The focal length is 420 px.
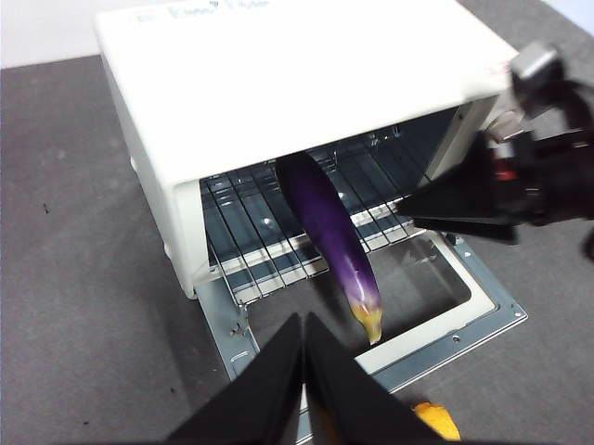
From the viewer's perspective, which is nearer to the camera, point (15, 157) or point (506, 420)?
point (506, 420)

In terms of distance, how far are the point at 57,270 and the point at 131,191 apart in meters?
0.122

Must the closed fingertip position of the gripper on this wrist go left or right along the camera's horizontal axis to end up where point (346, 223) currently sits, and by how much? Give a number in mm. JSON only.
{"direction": "right", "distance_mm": 38}

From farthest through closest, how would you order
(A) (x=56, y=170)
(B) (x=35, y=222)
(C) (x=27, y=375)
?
(A) (x=56, y=170), (B) (x=35, y=222), (C) (x=27, y=375)

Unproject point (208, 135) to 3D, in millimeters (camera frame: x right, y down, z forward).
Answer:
(-66, -60, 288)

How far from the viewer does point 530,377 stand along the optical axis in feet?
1.421

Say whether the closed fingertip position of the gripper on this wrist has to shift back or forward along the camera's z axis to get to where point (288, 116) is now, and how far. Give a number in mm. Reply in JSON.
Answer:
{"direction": "forward", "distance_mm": 187}

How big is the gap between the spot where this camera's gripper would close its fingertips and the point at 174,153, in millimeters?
191

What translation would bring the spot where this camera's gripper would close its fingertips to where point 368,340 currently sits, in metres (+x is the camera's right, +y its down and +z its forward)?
(0.065, 0.092, 0.314)

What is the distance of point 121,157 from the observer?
53.9cm

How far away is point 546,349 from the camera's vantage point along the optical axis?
454 millimetres

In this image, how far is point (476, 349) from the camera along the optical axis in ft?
1.455

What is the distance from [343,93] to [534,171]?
149 mm

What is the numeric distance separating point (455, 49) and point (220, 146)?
0.807 feet

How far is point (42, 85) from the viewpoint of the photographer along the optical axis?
0.599m

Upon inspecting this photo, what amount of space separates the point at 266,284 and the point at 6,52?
1.693 feet

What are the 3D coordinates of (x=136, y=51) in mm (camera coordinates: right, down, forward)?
(-132, -136, 334)

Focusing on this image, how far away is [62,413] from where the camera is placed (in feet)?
1.196

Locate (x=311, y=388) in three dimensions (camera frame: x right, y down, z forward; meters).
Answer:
(0.002, 0.040, 0.102)

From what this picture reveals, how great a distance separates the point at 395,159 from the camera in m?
0.526

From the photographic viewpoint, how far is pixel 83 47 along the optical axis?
0.639 meters

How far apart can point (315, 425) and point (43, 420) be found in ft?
1.200

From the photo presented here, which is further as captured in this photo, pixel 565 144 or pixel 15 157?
pixel 15 157

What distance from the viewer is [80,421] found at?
1.189 feet

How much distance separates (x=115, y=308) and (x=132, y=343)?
0.043 meters

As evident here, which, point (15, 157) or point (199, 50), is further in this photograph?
point (15, 157)

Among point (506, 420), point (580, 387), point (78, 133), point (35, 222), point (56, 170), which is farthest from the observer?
point (78, 133)
